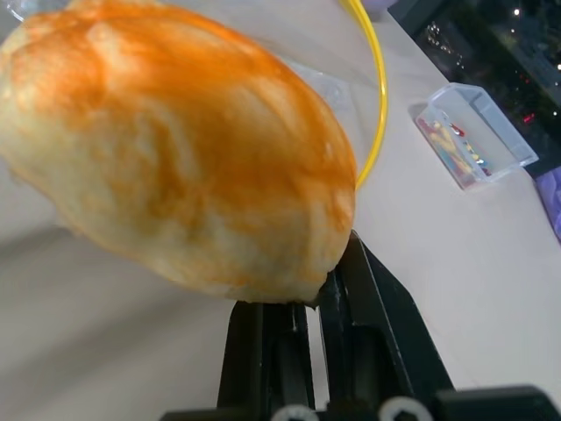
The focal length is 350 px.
Which is closer: the orange snack seen at (175, 139), the surface at (493, 103)?
orange snack seen at (175, 139)
Looking at this photo, what's the depth of the surface at (35, 303) (cm)? Leave out the unit.
10.6
From this vantage point, how far off is the surface at (223, 238) (cm)? Leave out the unit.
5.7
I'd like the distance from the camera to the surface at (420, 131). Report lengths in cm. Leave out the unit.
34.5
I need to know which is nearer the camera, the surface at (187, 71) or the surface at (527, 145).
surface at (187, 71)
